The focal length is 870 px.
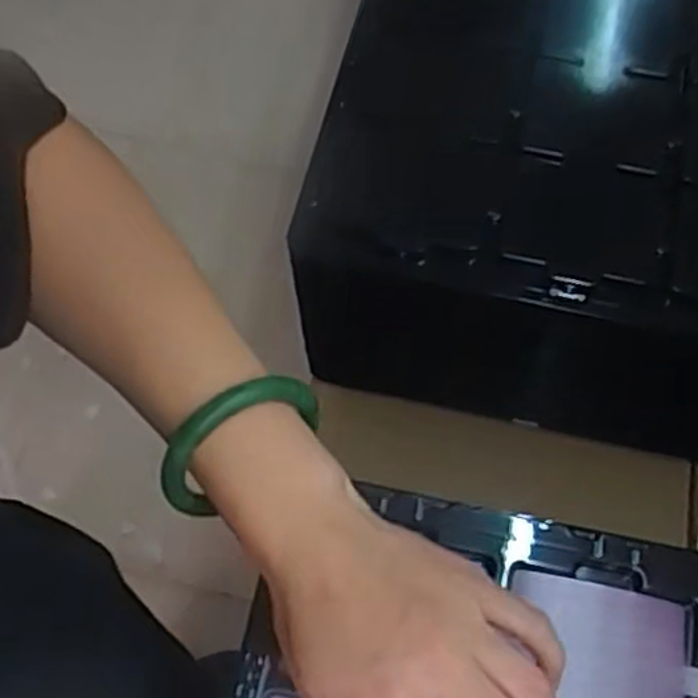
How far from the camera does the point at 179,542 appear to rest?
1319mm

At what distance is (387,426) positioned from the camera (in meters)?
0.689

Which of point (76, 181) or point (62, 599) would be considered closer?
point (62, 599)

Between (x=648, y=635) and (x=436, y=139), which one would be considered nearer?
(x=648, y=635)

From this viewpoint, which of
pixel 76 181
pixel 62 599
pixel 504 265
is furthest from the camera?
pixel 504 265

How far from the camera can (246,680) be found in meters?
0.416

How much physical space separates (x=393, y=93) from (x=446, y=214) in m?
0.111

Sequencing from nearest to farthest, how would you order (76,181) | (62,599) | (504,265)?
(62,599) → (76,181) → (504,265)

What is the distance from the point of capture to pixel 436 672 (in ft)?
1.171

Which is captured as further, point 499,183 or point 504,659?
point 499,183

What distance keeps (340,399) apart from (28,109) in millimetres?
371

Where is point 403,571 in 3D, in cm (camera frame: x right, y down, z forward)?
(2.4, 9.7, 37.9)

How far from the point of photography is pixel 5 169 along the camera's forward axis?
0.364 metres

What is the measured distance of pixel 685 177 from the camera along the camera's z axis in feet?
1.750

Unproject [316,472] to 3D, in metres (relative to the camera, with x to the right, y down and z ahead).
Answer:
(-0.014, 0.056, 0.399)

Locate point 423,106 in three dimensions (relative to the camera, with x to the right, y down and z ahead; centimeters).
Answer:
(5.0, -16.3, 57.6)

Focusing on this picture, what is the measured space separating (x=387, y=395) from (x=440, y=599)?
31.9cm

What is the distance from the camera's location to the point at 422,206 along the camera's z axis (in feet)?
1.741

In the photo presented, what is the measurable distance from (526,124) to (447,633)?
330 millimetres

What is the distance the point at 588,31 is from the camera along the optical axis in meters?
0.576

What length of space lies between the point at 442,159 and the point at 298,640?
0.311 m

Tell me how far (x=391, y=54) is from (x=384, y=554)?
357 millimetres

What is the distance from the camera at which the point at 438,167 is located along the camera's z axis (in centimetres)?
54.3
